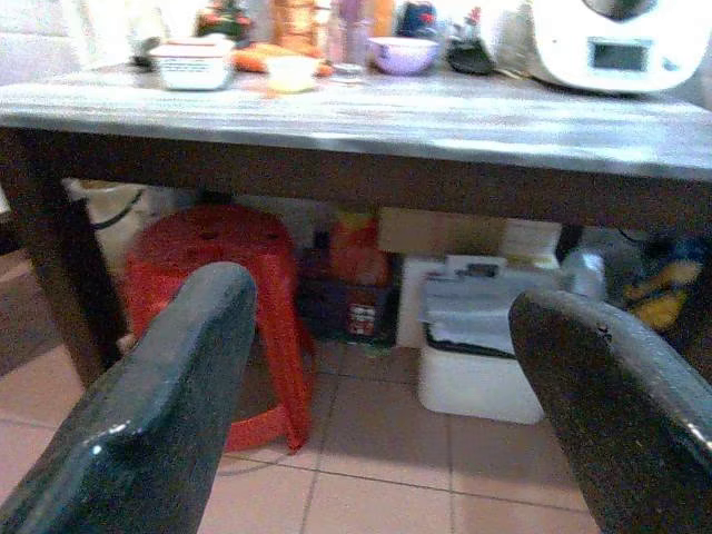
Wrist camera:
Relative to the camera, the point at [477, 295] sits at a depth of one hundred three centimetres.
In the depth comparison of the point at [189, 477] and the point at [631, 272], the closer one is the point at [189, 477].
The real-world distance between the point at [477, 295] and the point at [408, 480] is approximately forty-two centimetres.
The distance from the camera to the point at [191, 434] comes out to seven centimetres.
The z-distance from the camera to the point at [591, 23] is eighty-two centimetres.
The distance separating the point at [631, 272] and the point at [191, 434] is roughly one hundred twenty centimetres.
